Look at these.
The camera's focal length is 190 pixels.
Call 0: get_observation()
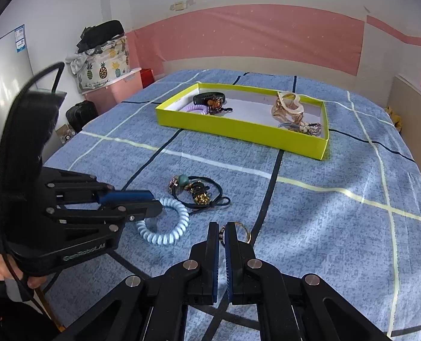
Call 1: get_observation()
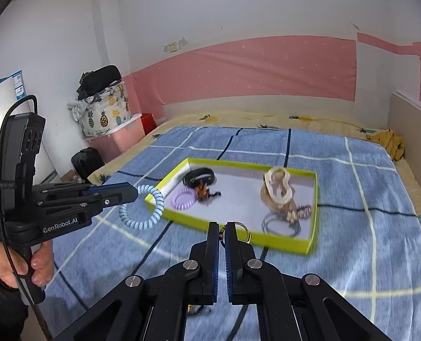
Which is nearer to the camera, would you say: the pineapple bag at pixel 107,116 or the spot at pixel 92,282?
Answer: the spot at pixel 92,282
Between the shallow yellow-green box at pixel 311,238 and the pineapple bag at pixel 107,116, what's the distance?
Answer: about 152.2 cm
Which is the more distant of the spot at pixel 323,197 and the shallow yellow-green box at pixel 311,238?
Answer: the spot at pixel 323,197
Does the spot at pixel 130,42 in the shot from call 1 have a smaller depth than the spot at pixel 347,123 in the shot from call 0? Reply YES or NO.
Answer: NO
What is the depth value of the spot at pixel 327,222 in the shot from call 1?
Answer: about 23.4 cm
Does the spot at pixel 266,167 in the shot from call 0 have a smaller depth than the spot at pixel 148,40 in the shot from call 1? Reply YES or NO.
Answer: YES
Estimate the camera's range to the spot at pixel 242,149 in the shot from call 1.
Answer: about 47.5 cm
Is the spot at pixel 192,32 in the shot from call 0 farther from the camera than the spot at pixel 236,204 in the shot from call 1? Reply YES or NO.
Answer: YES
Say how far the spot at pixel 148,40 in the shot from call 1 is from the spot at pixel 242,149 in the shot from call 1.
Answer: about 169.9 cm
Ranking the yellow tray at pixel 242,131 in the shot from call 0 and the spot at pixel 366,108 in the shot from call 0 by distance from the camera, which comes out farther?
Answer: the spot at pixel 366,108 in the shot from call 0
